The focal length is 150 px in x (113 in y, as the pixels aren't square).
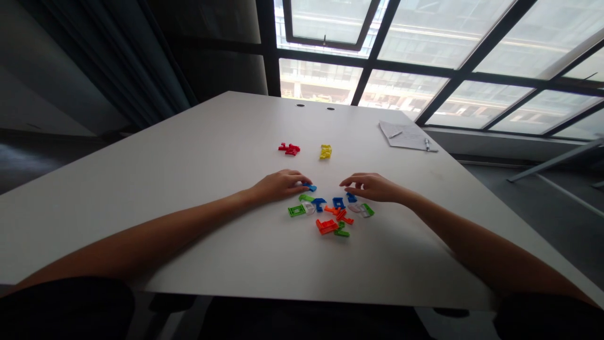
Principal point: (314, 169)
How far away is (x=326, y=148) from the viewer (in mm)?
543

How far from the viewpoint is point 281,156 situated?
0.52 metres

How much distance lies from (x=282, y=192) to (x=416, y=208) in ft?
0.92

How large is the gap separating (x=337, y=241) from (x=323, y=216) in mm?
70

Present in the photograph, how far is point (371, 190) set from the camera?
32.8 cm

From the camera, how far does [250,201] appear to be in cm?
31.1

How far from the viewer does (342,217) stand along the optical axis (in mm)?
340

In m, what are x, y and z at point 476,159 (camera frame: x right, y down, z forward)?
(2.085, -0.174, 1.895)

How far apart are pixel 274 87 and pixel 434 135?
1.78 metres

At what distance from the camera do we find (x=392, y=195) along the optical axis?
0.31 m

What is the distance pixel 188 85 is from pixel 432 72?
2.18 metres

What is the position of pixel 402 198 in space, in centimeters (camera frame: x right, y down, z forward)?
(17.9, 7.8, 30.0)

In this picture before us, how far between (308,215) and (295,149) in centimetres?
30.0

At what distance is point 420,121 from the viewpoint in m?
1.68

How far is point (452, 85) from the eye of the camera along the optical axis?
53.01 inches

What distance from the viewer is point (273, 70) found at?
1.31 m

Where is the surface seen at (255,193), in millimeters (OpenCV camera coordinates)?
(-126, 67, 316)
